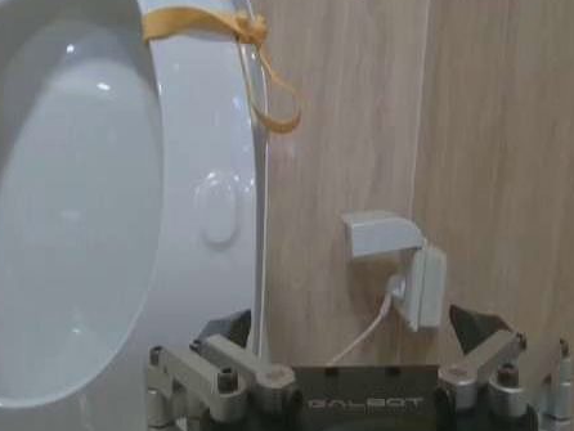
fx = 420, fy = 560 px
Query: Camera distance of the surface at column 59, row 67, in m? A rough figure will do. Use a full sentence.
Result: From the lens, the surface at column 59, row 67 is about 0.43m away.
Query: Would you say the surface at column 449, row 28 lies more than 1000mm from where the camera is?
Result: no
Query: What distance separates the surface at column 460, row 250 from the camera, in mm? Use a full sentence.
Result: The surface at column 460, row 250 lies at roughly 627mm from the camera.
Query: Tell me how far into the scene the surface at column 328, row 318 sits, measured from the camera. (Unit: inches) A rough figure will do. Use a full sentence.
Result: Seen from the camera, the surface at column 328, row 318 lies at a depth of 28in.
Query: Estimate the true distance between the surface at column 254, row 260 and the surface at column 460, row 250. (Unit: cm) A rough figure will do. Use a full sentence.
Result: The distance separating the surface at column 254, row 260 and the surface at column 460, row 250 is roughly 41cm.
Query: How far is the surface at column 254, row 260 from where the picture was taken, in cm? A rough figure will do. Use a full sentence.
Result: From the viewpoint of this photo, the surface at column 254, row 260 is 34cm away.
